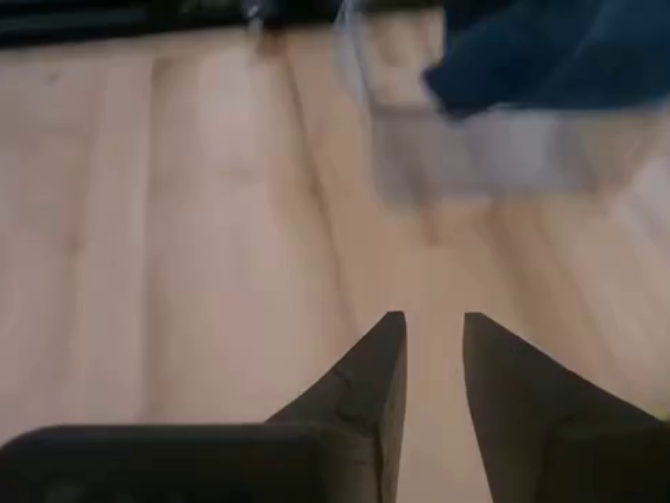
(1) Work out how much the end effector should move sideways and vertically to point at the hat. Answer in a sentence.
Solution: Translate 8.0 cm right and 7.3 cm up.
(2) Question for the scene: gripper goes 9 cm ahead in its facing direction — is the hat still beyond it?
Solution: yes
